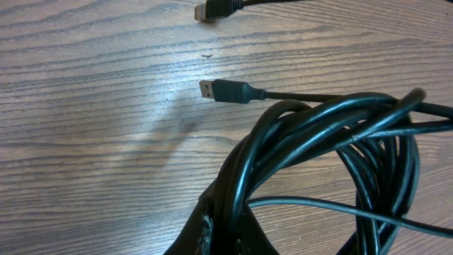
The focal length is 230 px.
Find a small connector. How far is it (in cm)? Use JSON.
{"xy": [228, 91], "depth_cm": 14.8}
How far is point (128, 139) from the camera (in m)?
0.20
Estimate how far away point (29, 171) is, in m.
0.17
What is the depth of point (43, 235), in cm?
17.9
